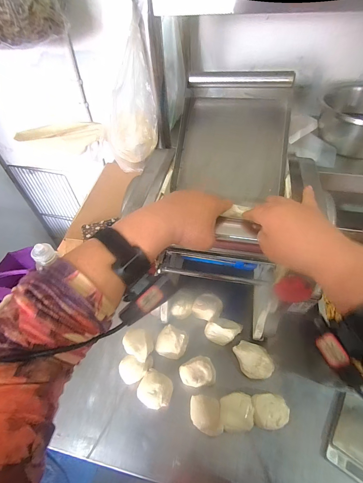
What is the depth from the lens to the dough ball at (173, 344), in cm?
55.8
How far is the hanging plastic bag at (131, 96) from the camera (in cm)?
42.6
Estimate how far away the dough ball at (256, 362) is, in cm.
52.9
